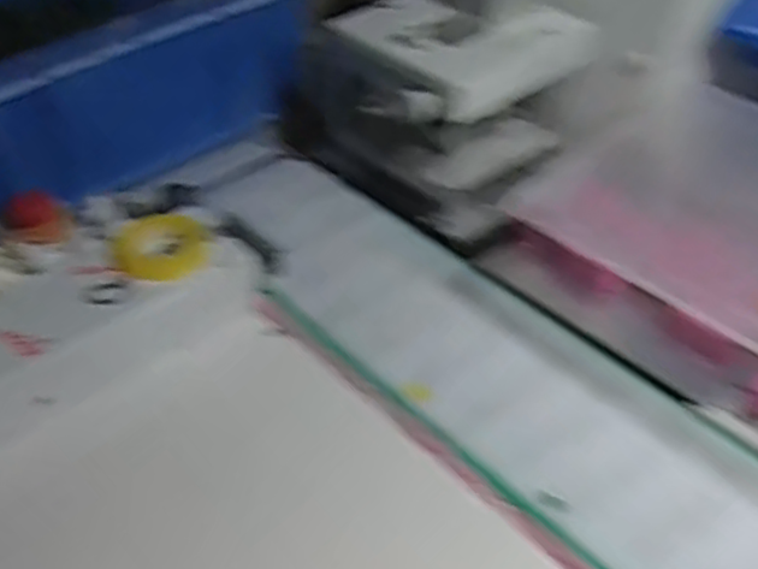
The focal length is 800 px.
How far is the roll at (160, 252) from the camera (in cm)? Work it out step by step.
Edge pixels: (110, 247), (210, 247)
Physical size ≈ 6.2 cm
Apparent size = 210 − 110 = 100 px
Distance from the camera = focal length × physical size / apparent size = 800 × 6.2 / 100 = 49.6 cm
